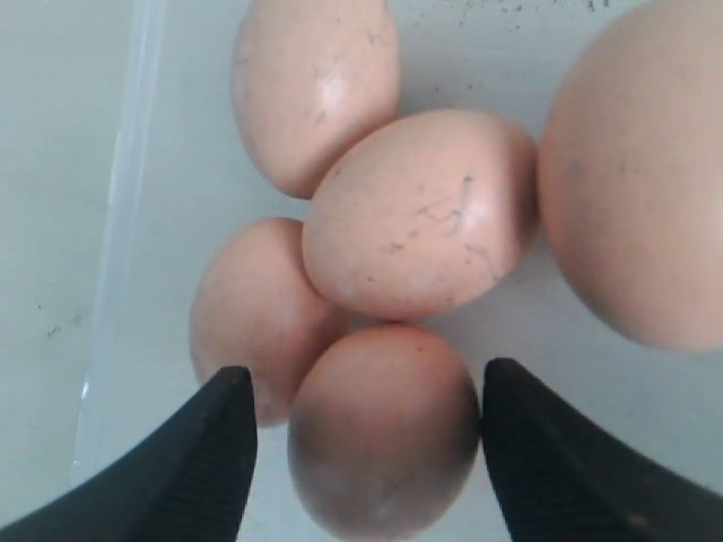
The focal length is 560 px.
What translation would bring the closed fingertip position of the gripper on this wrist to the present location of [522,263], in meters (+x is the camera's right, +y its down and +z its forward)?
(0.040, -0.030, 0.021)

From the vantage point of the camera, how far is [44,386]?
289 mm

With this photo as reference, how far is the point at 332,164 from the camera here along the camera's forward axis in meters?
0.134

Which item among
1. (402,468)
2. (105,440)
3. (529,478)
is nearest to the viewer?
(529,478)

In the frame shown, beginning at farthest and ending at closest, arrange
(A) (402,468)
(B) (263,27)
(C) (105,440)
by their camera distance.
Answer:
(C) (105,440) > (B) (263,27) > (A) (402,468)

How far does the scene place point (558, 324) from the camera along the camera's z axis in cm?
13.6

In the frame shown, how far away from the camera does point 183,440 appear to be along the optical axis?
8.6 cm

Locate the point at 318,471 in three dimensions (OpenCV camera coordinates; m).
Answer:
(-0.008, 0.043, 0.110)

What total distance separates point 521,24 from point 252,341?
10.3 centimetres

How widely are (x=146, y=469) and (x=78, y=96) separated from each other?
0.235 metres

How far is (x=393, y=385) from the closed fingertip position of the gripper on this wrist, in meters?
0.015

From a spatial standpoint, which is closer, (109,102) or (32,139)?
(109,102)

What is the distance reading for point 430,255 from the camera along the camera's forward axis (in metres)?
0.108

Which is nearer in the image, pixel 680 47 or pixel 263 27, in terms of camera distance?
pixel 680 47

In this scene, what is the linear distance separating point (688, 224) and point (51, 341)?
291 millimetres

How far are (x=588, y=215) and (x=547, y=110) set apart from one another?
0.057 m

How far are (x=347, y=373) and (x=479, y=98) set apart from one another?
81 mm

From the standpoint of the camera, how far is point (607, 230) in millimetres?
87

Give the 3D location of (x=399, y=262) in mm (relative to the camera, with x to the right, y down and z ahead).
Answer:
(8, 2, 110)

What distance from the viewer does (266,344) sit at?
134mm

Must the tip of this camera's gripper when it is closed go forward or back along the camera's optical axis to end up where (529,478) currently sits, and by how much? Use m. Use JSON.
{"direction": "back", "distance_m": 0.045}

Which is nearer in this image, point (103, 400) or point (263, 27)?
point (263, 27)

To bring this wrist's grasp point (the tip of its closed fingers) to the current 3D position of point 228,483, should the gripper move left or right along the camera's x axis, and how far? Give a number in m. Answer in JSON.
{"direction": "left", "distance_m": 0.020}

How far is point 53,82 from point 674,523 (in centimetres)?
30.5

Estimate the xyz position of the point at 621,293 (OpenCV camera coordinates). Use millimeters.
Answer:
(42, 7, 90)

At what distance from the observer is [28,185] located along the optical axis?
0.293 meters

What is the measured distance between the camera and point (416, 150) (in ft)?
0.356
